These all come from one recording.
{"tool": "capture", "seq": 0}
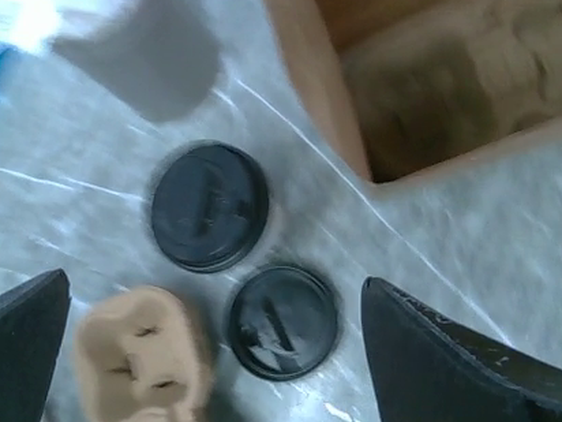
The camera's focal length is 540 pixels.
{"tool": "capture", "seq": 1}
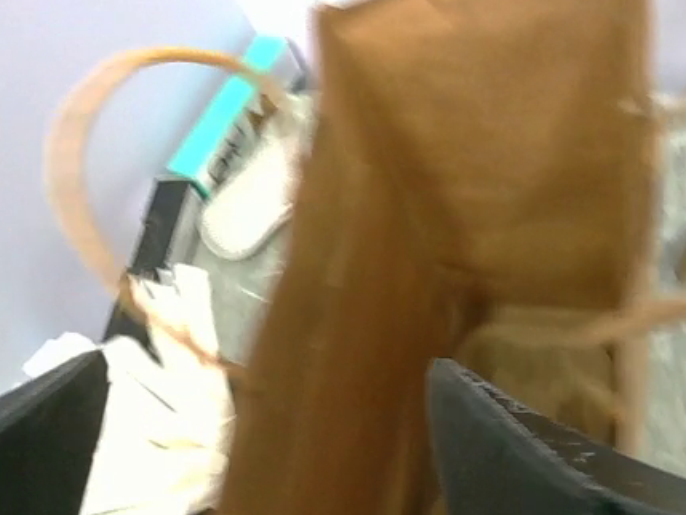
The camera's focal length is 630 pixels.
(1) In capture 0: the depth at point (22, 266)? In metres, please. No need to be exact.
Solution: Approx. 0.51 metres
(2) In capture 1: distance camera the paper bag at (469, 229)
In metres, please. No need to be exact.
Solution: Approx. 0.40 metres
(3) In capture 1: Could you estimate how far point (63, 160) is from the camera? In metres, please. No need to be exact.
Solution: Approx. 0.53 metres
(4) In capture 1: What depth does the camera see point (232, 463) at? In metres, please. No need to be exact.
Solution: Approx. 0.20 metres
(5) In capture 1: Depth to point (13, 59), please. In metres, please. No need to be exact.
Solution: Approx. 0.47 metres
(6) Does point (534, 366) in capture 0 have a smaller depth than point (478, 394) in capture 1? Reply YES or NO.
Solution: YES
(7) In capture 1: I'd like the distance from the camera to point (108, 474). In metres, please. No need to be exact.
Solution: Approx. 0.31 metres
